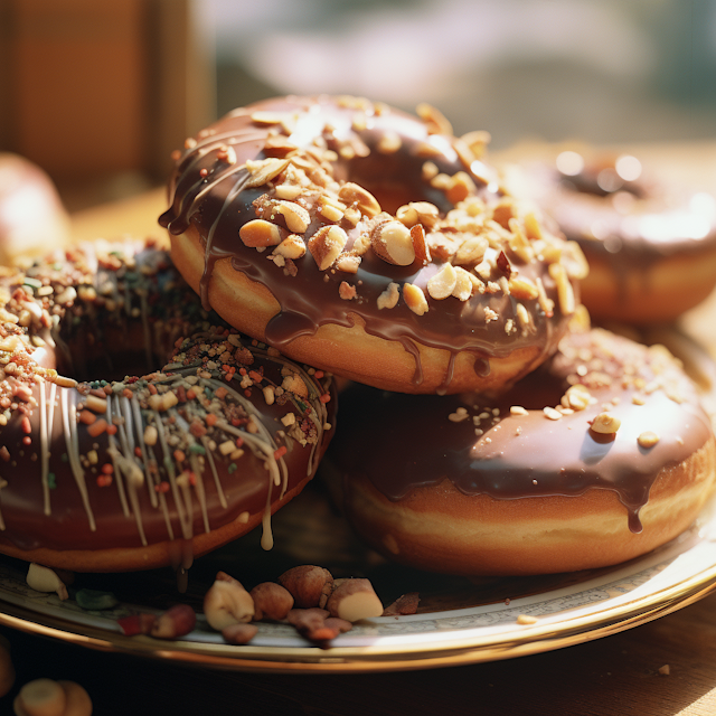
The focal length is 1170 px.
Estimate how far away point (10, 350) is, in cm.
26.3
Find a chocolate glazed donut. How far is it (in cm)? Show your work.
Position in the image: (365, 257)
Edges: (177, 170), (566, 321)
Size in the image = sqrt((566 - 177)^2 + (321 - 170)^2) = 417 px
Real size: about 9.5 cm
Distance from the camera = focal length * real size / size in the image = 1170 * 9.5 / 417 = 26.7 cm
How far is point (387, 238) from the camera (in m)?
0.260
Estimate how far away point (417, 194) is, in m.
0.309
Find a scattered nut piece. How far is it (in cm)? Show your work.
Position in the image: (354, 601)
Edges: (328, 600), (379, 601)
Size in the image = sqrt((379 - 328)^2 + (601 - 600)^2) = 51 px
Real size: about 1.1 cm
Distance from the camera = focal length * real size / size in the image = 1170 * 1.1 / 51 = 25.2 cm
